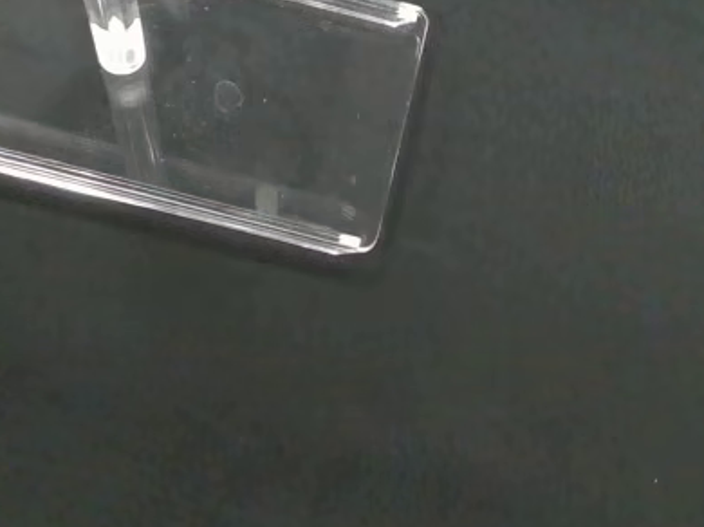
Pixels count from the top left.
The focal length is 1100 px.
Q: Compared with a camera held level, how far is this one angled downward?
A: About 71°.
